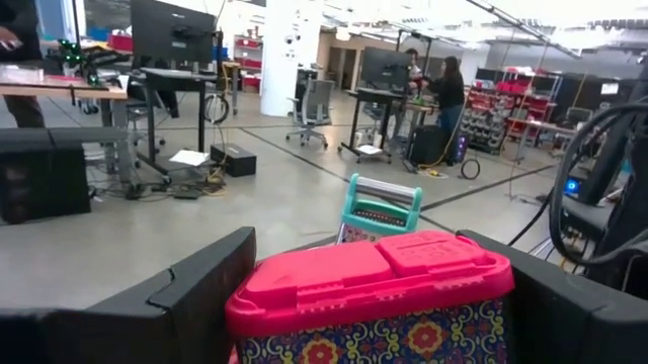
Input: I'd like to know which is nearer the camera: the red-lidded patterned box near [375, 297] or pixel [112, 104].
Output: the red-lidded patterned box near [375, 297]
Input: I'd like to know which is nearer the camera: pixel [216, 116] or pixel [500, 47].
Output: pixel [216, 116]
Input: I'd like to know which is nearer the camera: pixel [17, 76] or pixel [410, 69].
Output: pixel [17, 76]
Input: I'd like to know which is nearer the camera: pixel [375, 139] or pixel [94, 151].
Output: pixel [94, 151]
